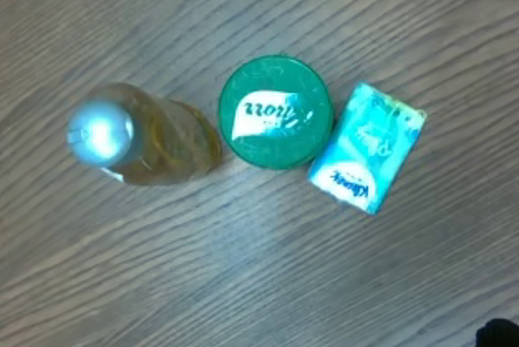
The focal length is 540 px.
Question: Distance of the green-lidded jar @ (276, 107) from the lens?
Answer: roughly 297 millimetres

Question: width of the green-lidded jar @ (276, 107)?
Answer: roughly 63 millimetres

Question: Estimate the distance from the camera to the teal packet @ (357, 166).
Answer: roughly 347 millimetres

